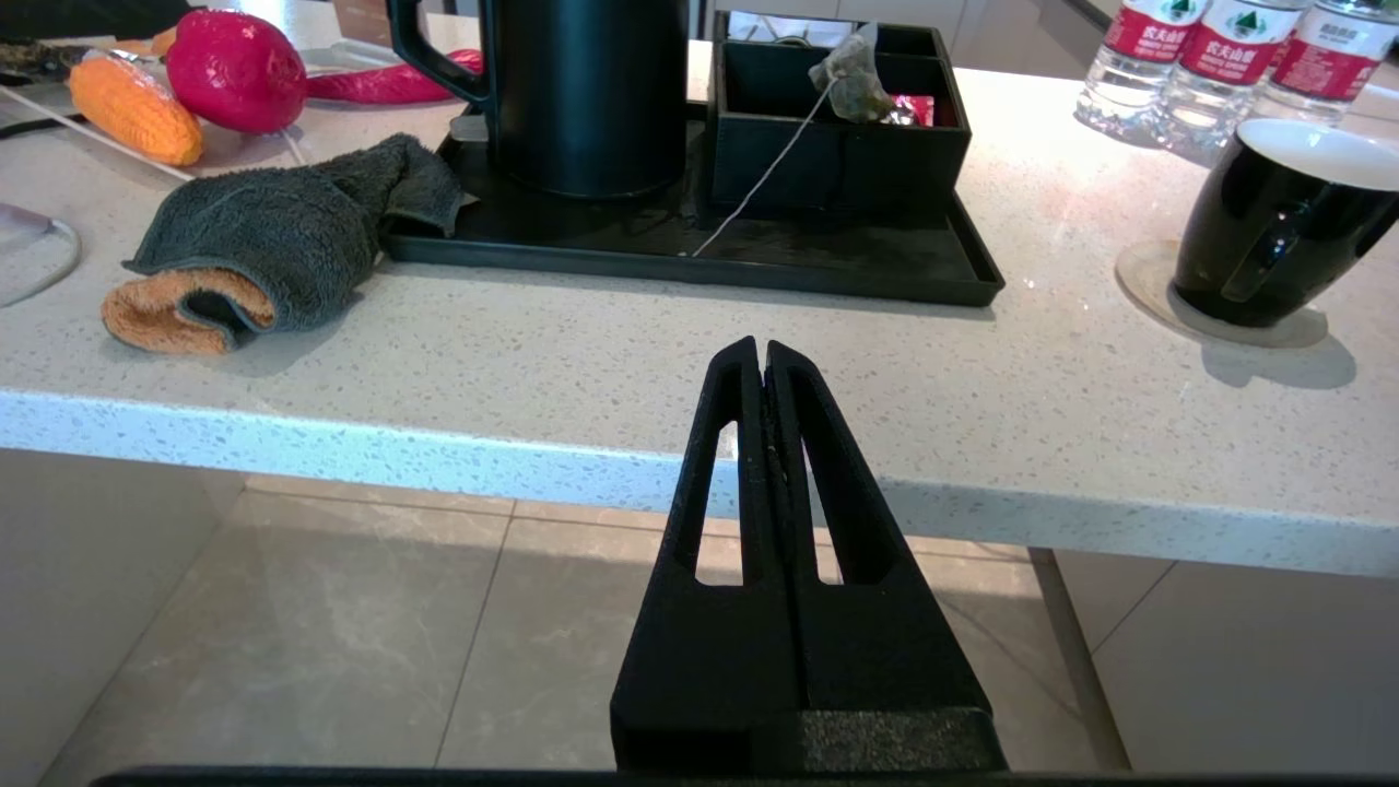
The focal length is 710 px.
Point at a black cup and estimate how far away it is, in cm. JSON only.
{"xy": [1280, 218], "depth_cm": 36.9}
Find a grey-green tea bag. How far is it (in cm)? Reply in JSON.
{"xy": [854, 81], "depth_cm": 42.8}
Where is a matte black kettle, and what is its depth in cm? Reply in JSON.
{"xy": [589, 92], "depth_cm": 42.4}
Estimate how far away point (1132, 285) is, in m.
0.443
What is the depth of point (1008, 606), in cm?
124.5
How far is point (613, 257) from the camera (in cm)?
40.0
